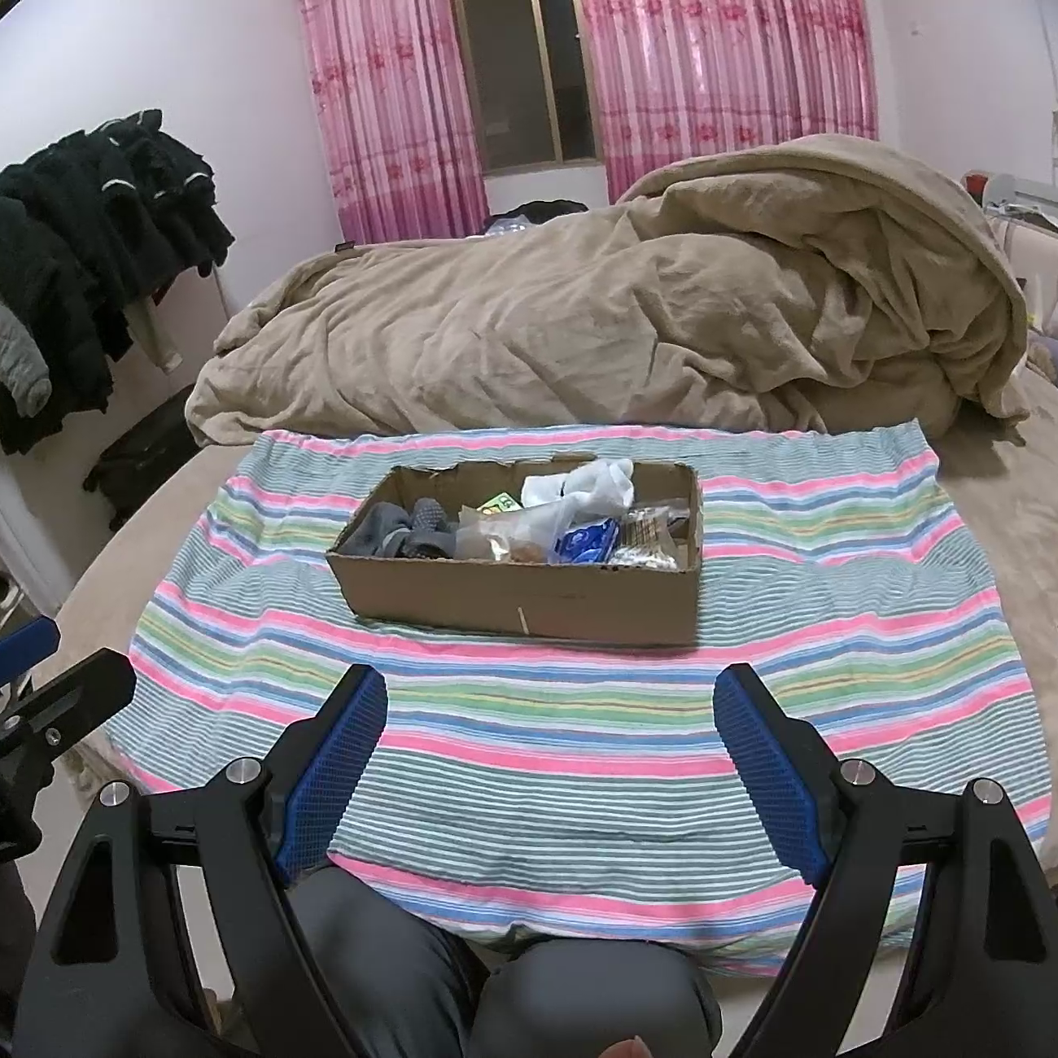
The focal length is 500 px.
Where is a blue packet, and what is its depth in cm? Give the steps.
Location: (591, 545)
Edges: (559, 541), (617, 541)
Span in the image = 617 - 559 = 58 px
Actual span ≈ 3.9 cm
Depth = focal length * actual span / span in the image = 500 * 3.9 / 58 = 33.6 cm
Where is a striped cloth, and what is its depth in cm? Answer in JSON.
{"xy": [541, 788], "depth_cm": 25.7}
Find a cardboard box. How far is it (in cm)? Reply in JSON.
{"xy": [600, 604], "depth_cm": 30.6}
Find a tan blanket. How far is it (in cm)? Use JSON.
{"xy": [817, 281], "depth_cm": 42.5}
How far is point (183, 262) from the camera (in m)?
1.185
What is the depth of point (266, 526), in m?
0.505
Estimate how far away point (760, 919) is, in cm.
18.7
